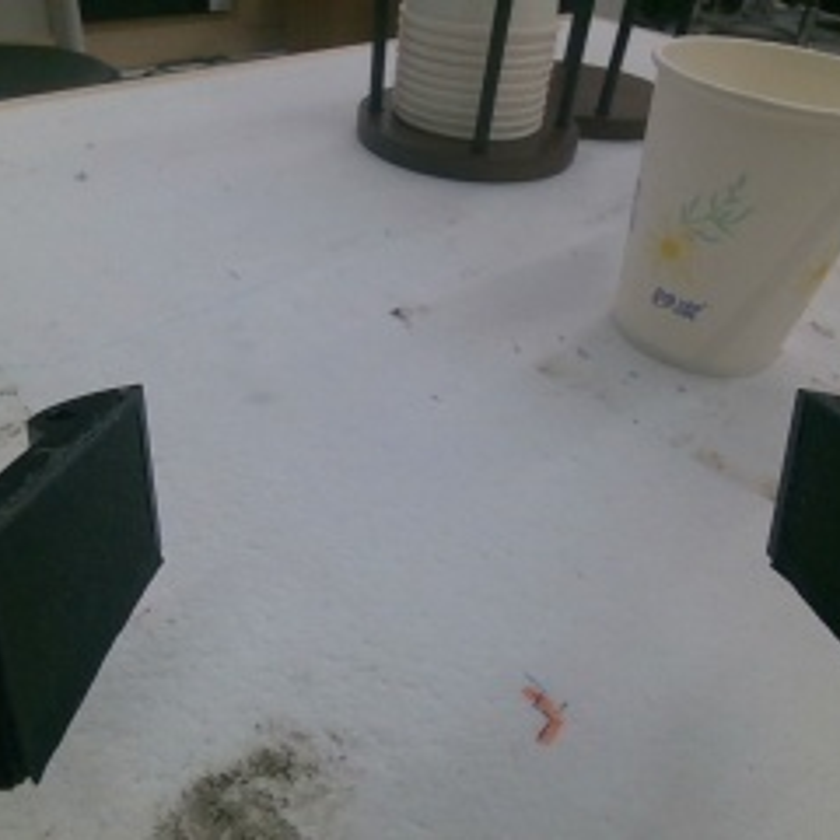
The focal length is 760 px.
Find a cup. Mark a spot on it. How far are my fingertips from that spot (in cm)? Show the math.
Where the fingertips would meet: pixel (460, 470), depth ≈ 11.4 cm
Cup: pixel (785, 124), depth ≈ 17.9 cm
Forward = object depth - fingertip depth = 17.9 - 11.4 = 6.5 cm
Right of the fingertips ≈ 8.3 cm
Down from the fingertips ≈ -7.7 cm
Distance = sqrt(forward^2 + right^2 + down^2) = sqrt(6.5^2 + 8.3^2 + (-7.7)^2) = 13.1 cm
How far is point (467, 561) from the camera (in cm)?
16.4
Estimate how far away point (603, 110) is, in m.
0.388
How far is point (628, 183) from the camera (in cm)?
34.9
